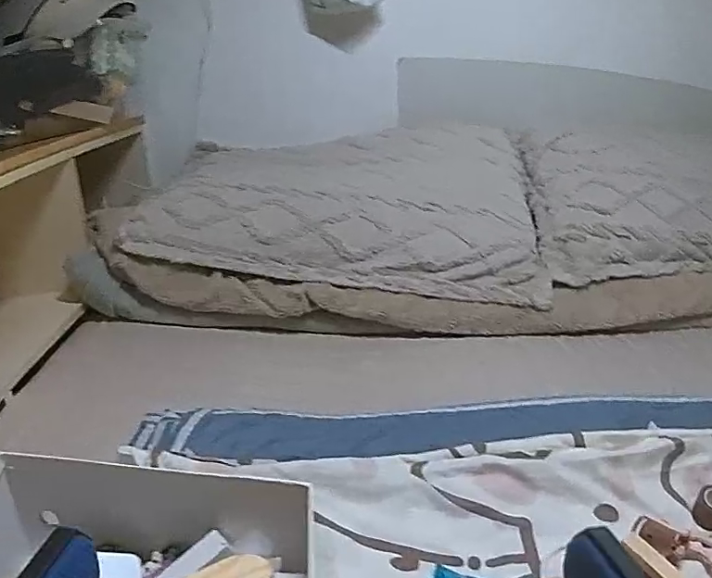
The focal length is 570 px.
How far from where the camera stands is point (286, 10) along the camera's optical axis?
3.615 feet

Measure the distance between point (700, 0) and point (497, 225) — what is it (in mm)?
854

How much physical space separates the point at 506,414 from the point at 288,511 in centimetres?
33.1

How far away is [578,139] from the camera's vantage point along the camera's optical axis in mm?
1039

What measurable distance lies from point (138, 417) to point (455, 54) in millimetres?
945

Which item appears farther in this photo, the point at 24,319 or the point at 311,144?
the point at 311,144

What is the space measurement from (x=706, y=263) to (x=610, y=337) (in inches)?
10.16

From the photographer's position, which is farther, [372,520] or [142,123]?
[142,123]

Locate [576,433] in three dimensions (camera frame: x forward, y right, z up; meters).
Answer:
(0.550, 0.232, -0.145)

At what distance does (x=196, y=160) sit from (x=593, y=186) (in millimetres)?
806

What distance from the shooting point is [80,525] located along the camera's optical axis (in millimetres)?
406

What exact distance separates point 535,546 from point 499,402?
246 mm

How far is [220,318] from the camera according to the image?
0.88 metres

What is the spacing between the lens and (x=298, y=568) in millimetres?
397

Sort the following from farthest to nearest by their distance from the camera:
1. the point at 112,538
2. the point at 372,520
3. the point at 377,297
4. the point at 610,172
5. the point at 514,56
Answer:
the point at 514,56 > the point at 610,172 > the point at 377,297 > the point at 372,520 > the point at 112,538

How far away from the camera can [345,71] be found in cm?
114.9

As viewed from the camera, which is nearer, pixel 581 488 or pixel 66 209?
pixel 581 488

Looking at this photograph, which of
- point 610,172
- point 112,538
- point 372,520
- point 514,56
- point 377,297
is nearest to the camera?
point 112,538

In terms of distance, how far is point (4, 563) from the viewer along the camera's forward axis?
1.186 feet

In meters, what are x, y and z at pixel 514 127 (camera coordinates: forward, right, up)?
(1.150, 0.334, 0.350)

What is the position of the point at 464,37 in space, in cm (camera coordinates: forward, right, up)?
(111.7, 23.1, 54.1)

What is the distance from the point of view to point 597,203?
92.1cm

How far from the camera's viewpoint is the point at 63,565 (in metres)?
0.08
